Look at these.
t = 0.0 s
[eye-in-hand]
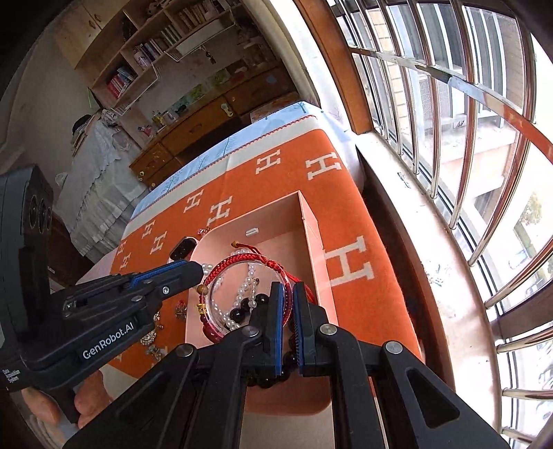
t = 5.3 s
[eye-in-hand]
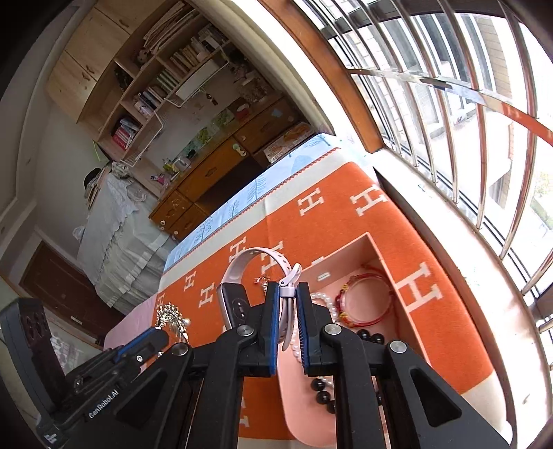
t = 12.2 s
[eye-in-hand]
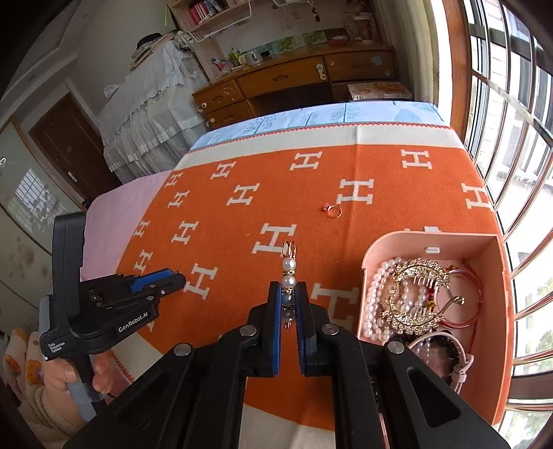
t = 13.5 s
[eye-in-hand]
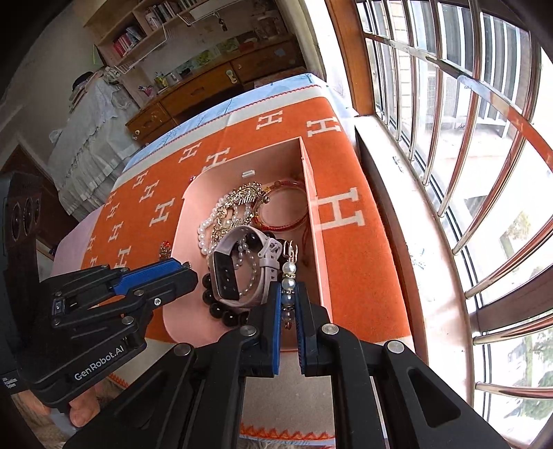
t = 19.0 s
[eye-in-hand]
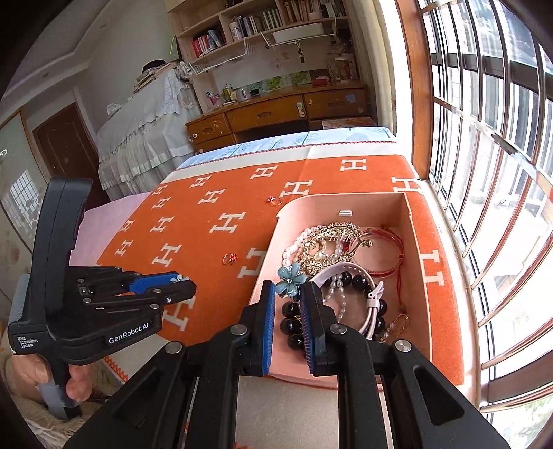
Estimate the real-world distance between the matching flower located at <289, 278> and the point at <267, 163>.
0.366 m
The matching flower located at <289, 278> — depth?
0.123 m
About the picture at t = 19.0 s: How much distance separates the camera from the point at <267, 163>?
0.436 m
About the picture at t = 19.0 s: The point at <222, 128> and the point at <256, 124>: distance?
0.244 m
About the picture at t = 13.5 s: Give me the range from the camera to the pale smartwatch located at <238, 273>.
0.190 m
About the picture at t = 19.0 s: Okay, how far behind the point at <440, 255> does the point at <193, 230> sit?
0.145 m
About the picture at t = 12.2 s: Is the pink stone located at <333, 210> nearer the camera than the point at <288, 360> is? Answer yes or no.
no
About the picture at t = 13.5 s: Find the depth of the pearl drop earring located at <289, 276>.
0.121 m
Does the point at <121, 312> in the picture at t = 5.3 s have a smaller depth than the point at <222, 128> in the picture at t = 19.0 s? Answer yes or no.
no
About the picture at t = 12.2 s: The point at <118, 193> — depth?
1.042 m
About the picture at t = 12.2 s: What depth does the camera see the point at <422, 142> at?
0.267 m
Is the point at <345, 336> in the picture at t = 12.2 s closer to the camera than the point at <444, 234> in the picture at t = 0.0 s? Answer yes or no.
yes
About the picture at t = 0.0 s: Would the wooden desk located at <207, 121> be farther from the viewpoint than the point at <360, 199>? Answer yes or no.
yes
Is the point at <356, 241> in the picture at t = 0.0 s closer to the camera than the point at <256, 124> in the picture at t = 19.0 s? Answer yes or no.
yes
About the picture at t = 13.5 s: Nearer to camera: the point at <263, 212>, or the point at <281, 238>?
the point at <281, 238>
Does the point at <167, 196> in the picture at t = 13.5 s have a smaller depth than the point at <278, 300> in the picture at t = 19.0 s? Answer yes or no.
no
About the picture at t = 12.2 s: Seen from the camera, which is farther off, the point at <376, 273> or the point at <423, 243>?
the point at <376, 273>
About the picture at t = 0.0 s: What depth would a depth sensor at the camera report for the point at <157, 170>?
1.187 m
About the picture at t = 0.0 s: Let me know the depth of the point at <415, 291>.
0.534 m
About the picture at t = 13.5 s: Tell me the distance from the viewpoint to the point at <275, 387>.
0.132 m
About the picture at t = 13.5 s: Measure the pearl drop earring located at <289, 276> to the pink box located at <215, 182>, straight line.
0.159 m
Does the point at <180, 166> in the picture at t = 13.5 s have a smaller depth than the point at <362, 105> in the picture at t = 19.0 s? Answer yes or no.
yes
